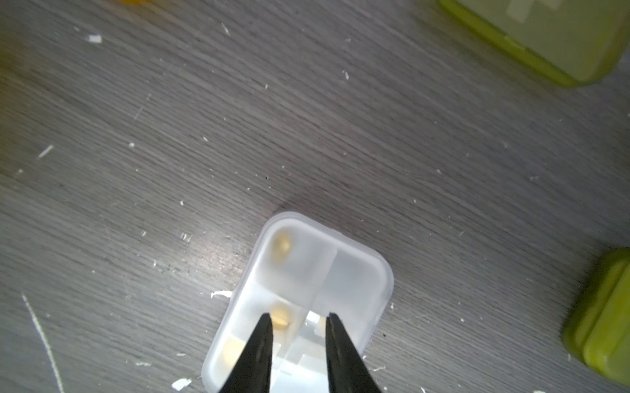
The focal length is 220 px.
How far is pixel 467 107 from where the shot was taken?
0.114m

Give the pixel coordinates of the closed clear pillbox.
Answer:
(324,272)

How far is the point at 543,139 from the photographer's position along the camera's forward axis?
0.117 m

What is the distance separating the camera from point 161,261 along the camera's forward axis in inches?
4.74

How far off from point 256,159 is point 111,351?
13.4 centimetres

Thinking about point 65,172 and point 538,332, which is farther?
point 538,332

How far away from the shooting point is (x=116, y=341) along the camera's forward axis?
0.413 ft

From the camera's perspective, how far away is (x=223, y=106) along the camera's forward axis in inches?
4.33

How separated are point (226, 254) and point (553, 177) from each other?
0.599 feet

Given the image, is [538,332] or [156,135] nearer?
[156,135]

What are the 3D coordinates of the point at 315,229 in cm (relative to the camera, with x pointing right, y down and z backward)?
(0.5, 1.6, -12.0)

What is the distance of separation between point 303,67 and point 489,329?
0.176m

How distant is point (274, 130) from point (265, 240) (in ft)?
0.179

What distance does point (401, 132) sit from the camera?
115 mm

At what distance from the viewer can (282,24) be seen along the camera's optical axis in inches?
4.16

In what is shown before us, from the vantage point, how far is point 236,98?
110 millimetres

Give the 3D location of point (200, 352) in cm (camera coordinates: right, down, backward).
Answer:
(-6.1, 8.4, -12.9)
